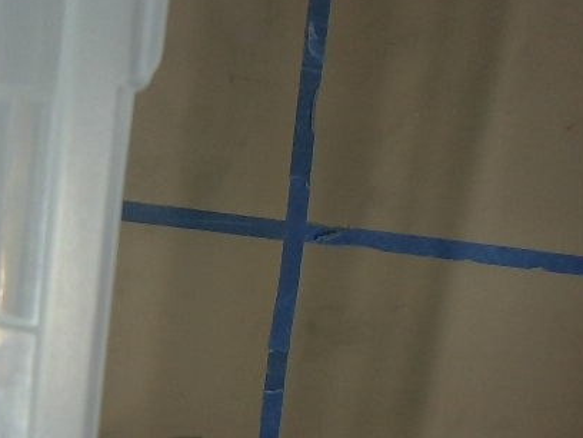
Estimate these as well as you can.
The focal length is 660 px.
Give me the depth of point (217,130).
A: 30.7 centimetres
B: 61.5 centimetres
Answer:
A
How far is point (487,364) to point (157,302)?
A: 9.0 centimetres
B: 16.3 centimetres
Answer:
B
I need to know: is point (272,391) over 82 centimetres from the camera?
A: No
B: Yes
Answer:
A
